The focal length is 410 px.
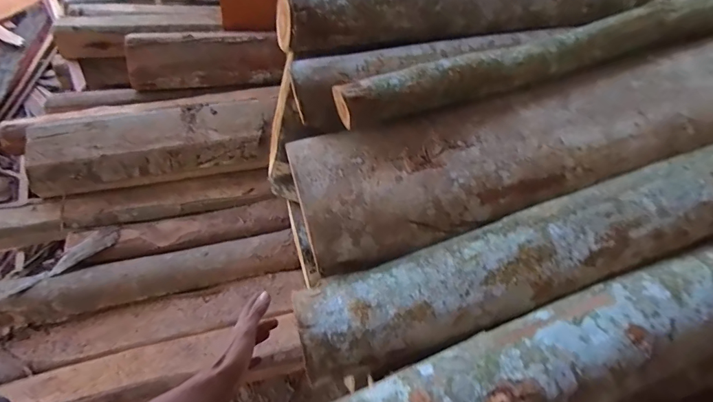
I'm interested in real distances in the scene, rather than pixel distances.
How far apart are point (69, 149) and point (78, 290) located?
37.6 cm

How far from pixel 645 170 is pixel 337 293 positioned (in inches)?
20.70

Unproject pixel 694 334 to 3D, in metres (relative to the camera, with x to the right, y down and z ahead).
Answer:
(0.451, 0.178, 0.568)

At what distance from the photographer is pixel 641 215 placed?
618 mm

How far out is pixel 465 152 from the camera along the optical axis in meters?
0.676

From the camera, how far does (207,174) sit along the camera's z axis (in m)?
1.167

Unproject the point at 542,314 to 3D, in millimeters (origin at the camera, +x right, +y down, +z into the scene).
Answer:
(255, 155, 580)

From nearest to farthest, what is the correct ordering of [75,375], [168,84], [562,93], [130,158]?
[562,93]
[75,375]
[130,158]
[168,84]

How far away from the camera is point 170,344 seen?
0.986 meters

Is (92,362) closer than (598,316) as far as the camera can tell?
No

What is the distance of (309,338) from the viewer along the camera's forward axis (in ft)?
1.887

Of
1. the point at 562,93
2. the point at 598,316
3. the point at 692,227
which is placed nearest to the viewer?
the point at 598,316

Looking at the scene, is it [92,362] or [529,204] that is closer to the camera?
[529,204]

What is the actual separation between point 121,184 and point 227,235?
33.1 cm

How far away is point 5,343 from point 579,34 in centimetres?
144.3

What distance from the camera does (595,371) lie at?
0.517 m

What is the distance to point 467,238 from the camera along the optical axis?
2.099ft

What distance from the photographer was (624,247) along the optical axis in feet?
2.023

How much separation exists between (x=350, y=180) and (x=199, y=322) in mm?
621

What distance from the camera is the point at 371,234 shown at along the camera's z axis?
0.661 metres

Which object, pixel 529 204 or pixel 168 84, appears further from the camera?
pixel 168 84

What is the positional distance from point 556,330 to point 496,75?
1.355 ft

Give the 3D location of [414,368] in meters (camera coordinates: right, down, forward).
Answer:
(0.073, 0.213, 0.537)
